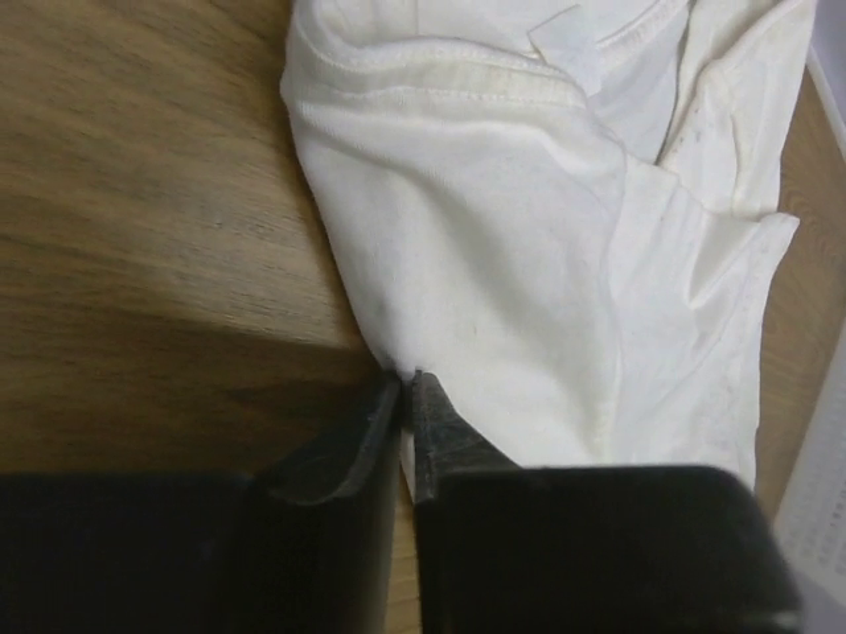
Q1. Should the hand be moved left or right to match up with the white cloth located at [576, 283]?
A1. right

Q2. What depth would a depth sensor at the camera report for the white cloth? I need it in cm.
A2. 16.6 centimetres

